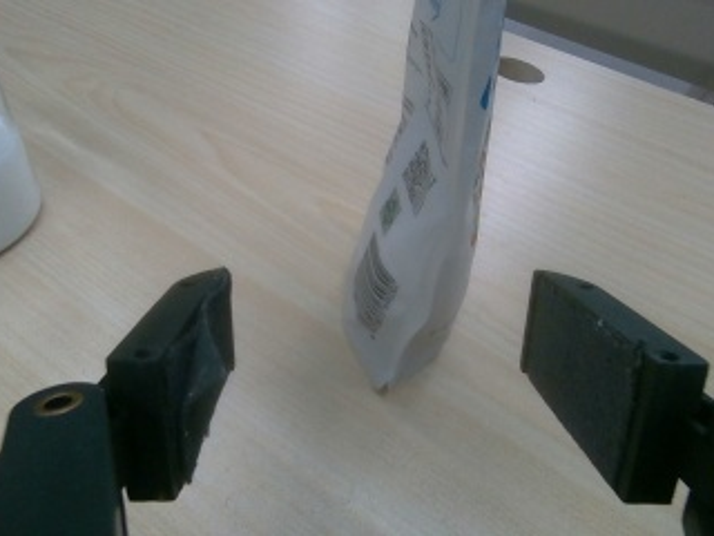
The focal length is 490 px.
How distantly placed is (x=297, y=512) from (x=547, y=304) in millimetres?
103

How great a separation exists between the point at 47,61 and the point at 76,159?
11.5 centimetres

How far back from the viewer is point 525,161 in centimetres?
31.6

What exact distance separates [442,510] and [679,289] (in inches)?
7.15

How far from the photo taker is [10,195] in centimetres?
18.8

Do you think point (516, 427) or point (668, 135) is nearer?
point (516, 427)

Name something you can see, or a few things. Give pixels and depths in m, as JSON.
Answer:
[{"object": "pouch", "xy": [420, 190], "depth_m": 0.146}]

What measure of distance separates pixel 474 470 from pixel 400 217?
9.0cm

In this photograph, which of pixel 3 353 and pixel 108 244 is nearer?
pixel 3 353

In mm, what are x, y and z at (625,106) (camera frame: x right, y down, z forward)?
(218, -131, 402)

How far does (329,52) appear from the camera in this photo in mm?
381

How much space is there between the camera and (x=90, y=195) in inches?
8.96

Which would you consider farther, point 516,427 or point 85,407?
point 516,427

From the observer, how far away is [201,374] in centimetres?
7.8

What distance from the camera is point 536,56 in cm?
44.4

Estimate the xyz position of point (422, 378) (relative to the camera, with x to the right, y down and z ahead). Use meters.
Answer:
(0.025, 0.043, 0.190)

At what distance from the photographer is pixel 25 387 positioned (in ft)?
0.523

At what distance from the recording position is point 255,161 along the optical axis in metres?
0.268
